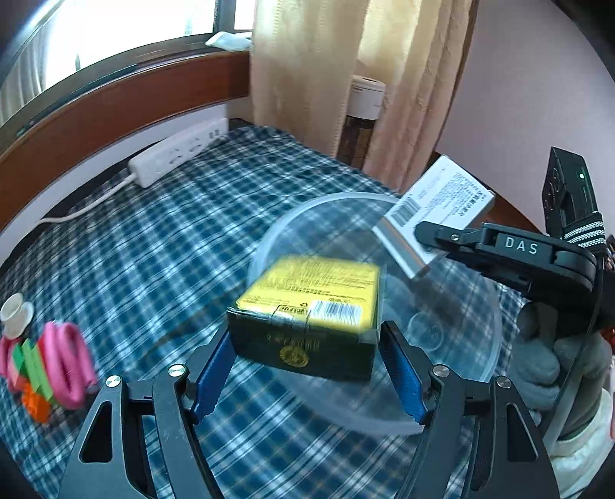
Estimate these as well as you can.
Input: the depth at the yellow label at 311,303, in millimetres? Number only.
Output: 95
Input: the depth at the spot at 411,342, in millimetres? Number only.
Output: 176
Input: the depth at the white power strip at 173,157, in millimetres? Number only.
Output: 288
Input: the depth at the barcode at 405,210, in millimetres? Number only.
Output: 187
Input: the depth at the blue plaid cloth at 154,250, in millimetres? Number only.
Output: 207
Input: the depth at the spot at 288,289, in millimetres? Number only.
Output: 102
